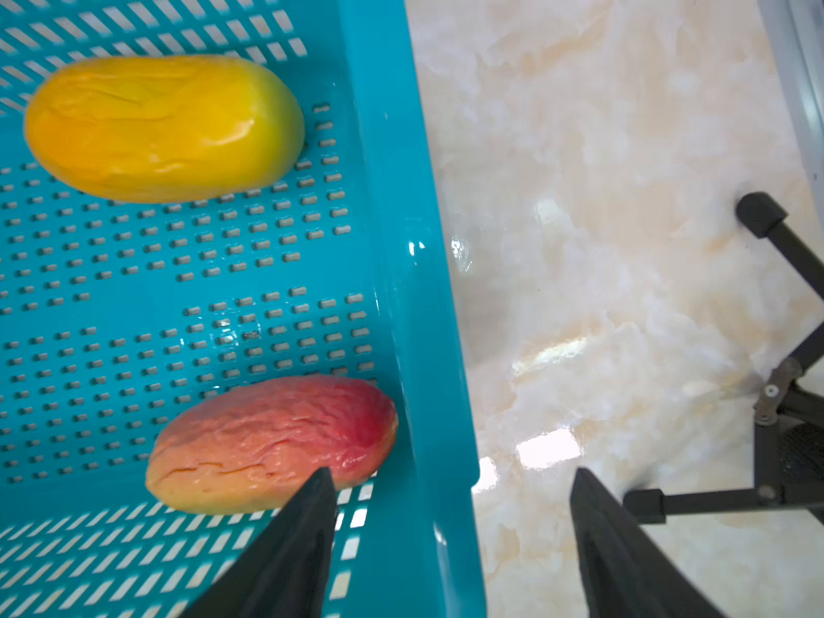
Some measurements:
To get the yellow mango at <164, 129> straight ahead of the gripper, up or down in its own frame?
up
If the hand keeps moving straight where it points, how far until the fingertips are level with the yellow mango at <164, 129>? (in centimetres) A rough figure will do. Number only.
9
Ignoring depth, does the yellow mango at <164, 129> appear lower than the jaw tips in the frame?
No
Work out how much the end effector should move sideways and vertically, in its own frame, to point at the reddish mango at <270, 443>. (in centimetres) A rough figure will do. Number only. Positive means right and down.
[-8, 3]
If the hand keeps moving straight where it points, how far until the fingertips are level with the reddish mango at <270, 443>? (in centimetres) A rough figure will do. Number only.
4
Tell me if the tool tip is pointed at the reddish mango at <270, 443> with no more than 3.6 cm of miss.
No
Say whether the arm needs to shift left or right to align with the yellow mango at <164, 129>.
left
